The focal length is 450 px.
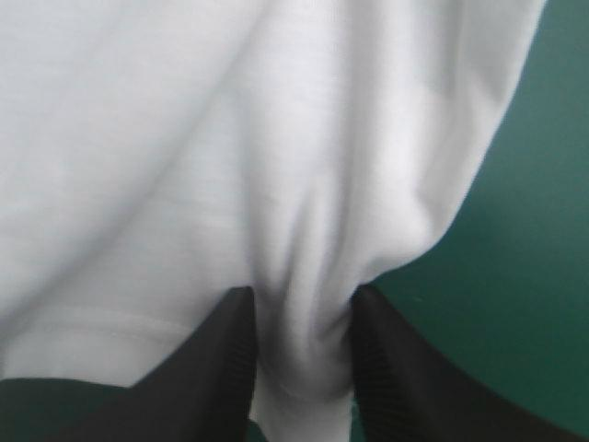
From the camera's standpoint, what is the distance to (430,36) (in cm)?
9.3

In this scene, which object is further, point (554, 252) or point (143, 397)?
point (554, 252)

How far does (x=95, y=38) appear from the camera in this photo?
0.090 meters

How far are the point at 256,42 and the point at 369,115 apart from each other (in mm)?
28

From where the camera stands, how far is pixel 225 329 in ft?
0.309

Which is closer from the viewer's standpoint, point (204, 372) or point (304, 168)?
point (204, 372)

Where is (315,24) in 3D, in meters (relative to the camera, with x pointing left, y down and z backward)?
(-0.004, -0.036, -0.093)

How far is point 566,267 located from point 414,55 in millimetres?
59

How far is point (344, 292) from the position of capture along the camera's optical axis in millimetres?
111

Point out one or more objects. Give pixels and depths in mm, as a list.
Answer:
- T-shirt [230, 165]: 104 mm

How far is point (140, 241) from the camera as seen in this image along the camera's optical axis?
112 mm

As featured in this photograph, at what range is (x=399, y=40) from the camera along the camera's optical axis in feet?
0.305

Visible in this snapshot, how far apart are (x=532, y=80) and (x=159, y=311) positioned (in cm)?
10.2

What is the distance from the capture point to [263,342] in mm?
123

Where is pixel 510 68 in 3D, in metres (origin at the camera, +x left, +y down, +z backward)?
(-0.043, -0.026, -0.090)

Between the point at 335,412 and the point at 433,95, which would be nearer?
the point at 433,95

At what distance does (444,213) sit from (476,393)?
41 millimetres

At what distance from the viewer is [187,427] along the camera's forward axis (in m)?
0.062
